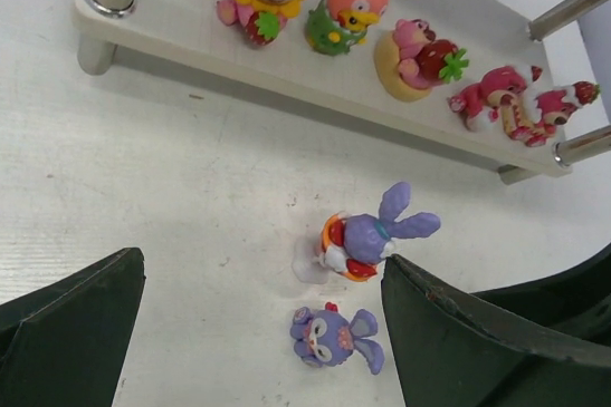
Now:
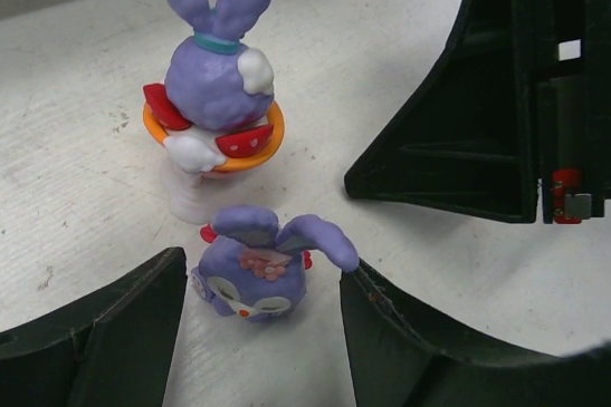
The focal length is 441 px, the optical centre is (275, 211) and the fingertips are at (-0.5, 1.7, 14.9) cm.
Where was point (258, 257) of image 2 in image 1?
[346, 334]
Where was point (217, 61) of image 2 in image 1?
[378, 238]
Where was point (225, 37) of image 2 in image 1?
[388, 233]
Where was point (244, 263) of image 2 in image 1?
[340, 331]
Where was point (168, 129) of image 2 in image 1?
[332, 242]
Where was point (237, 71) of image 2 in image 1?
[382, 247]
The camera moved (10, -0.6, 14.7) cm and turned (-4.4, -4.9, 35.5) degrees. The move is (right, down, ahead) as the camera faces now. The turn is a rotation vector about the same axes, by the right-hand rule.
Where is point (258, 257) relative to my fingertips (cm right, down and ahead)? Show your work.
Same point in image 1: (346, 334)
Lens distortion: small
Without the rotation = (346, 334) rotated by (4.4, 4.9, -35.5) degrees = (431, 227)
Disparity in x = 431 - 258 = 173 px
Pixels from centre = 431 - 275 = 156 px
Depth = (focal length * move right - pixels from centre * move ahead) / disparity = (441 * 10 - 156 * 14.7) / 173 = (4410 - 2293.2) / 173 = 2116.8 / 173 = 12.2 cm
Right of the camera = (x - centre x) * depth / focal length = (258 - 275) * 12.2 / 441 = -0.5 cm
Down from the camera = (y - centre y) * depth / focal length = (257 - 211) * 12.2 / 441 = 1.3 cm
Offset = (right, down, depth) - fingertips = (-0.5, 1.3, 12.2) - (-0.5, 1.7, 14.9) = (0.0, -0.4, -2.7) cm
If I closed now, would that point be between the fingertips? no
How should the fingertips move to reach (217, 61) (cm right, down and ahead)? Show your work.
Same point in image 1: (378, 238)
Lens distortion: small
Without the rotation = (378, 238) rotated by (4.4, 4.9, -35.5) degrees = (403, 128)
Disparity in x = 403 - 217 = 186 px
Pixels from centre = 403 - 275 = 128 px
Depth = (focal length * move right - pixels from centre * move ahead) / disparity = (441 * 10 - 128 * 14.7) / 186 = (4410 - 1881.6) / 186 = 2528.4 / 186 = 13.6 cm
Right of the camera = (x - centre x) * depth / focal length = (217 - 275) * 13.6 / 441 = -1.8 cm
Down from the camera = (y - centre y) * depth / focal length = (61 - 211) * 13.6 / 441 = -4.6 cm
Offset = (right, down, depth) - fingertips = (-1.8, -4.6, 13.6) - (-0.5, 1.7, 14.9) = (-1.3, -6.3, -1.3) cm
If I closed now, would that point be between the fingertips? no
